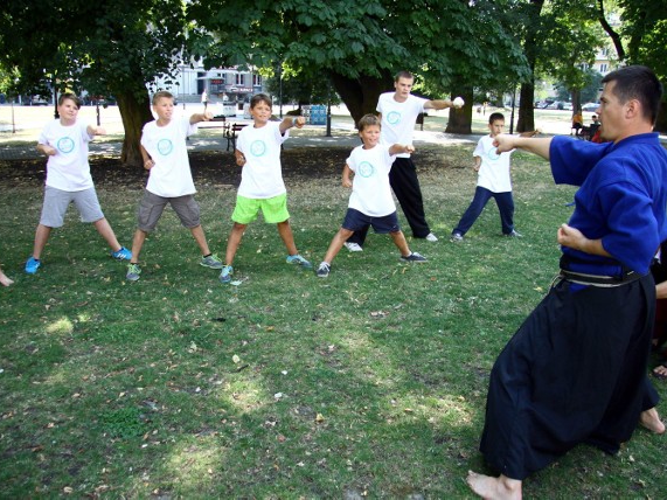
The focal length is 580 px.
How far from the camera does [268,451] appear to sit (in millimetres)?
3220

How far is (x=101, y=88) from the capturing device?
1112 cm

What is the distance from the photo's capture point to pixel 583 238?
2.57 metres

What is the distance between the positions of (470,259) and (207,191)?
6.14 metres

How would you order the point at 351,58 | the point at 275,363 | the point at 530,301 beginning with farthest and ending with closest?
1. the point at 351,58
2. the point at 530,301
3. the point at 275,363

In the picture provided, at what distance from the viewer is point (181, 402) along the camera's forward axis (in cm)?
371

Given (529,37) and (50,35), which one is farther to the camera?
(529,37)

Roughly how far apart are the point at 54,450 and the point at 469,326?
3.18m

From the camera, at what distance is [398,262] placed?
6.65m

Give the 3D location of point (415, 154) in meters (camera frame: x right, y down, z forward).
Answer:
(2.52, -2.93, 17.73)

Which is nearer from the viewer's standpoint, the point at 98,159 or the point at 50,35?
the point at 50,35

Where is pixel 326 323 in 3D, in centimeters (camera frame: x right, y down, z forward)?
(-6, 62, 495)

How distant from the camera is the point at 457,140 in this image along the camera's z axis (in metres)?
23.1

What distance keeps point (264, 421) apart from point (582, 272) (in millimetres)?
2002

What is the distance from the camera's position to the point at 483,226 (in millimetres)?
8513

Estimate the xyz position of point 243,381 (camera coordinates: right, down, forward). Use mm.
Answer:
(-613, 898, 3973)

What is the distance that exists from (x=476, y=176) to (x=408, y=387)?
10.4m

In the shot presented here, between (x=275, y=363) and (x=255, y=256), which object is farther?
(x=255, y=256)

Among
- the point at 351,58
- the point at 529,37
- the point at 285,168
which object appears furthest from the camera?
the point at 529,37

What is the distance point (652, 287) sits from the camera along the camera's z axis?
2838mm

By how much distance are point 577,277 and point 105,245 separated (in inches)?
238

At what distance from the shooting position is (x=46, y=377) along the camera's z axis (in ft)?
13.2

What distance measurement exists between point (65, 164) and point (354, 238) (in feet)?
11.0
